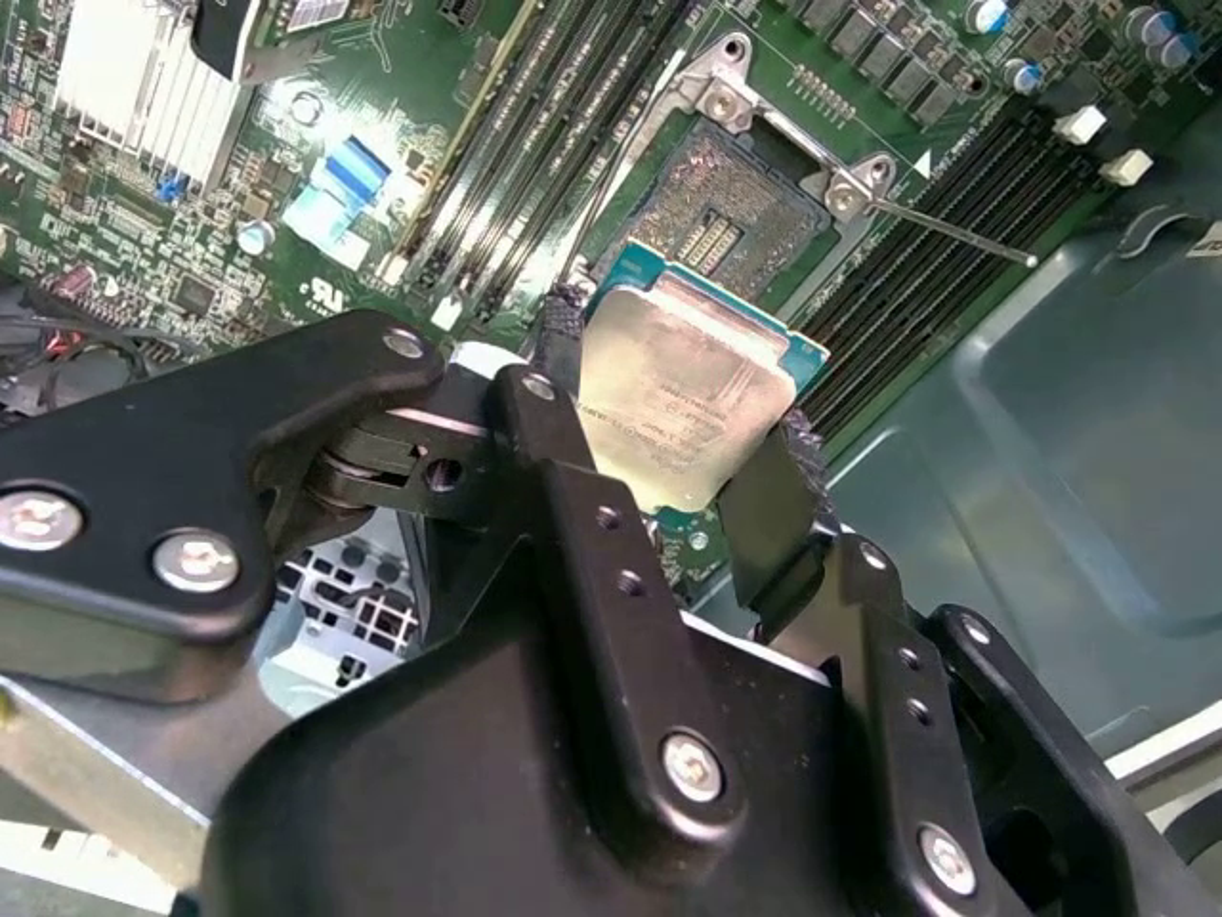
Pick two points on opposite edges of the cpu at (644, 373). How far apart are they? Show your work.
Actual span ≈ 4.2 cm
Opposite edges: (581, 334), (758, 443)
Span in pixels = sqrt((758 - 581)^2 + (443 - 334)^2) = 208 px
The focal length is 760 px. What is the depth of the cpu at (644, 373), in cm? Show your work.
Depth = focal length * actual span / span in pixels = 760 * 4.2 / 208 = 15.3 cm
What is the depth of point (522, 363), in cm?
11.5
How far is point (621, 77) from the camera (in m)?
0.211
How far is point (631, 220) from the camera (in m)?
0.233
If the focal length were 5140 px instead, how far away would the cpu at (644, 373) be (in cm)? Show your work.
Depth = focal length * actual span / span in pixels = 5140 * 4.2 / 208 = 103.8 cm
